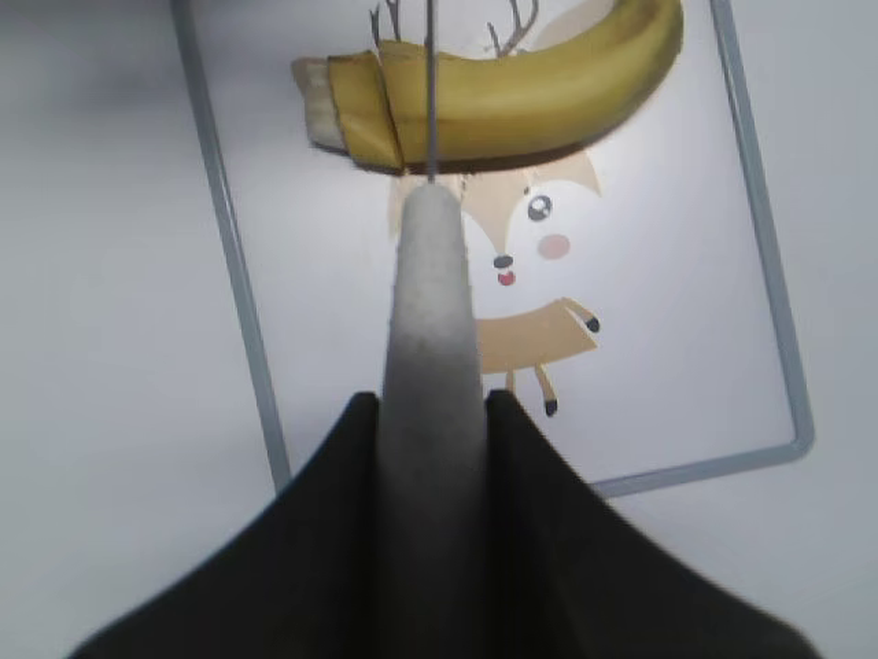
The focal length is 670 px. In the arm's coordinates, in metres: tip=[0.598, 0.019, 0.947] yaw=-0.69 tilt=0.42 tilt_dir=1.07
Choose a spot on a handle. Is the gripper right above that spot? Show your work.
Handle: at (436, 357)
Going straight down, the gripper lands at: (435, 444)
Error right in the image ~ 0.001 m
Error up in the image ~ 0.018 m
Image right, in the arm's axes = (cos(yaw), sin(yaw)) = (cos(-0.69), sin(-0.69)) = (0.771, -0.637)
Image up, in the arm's axes = (-sin(yaw), cos(yaw)) = (0.637, 0.771)
Move = error right * image right + error up * image up = 0.001 * (0.771, -0.637) + 0.018 * (0.637, 0.771) = (0.012, 0.013) m
New position = tip + move = (0.598, 0.019) + (0.012, 0.013) = (0.610, 0.032) m
Length of the move = sqrt(0.012**2 + 0.013**2) = 0.018 m
Lined up (within 0.02 m)? 0.018 < 0.02, so yes
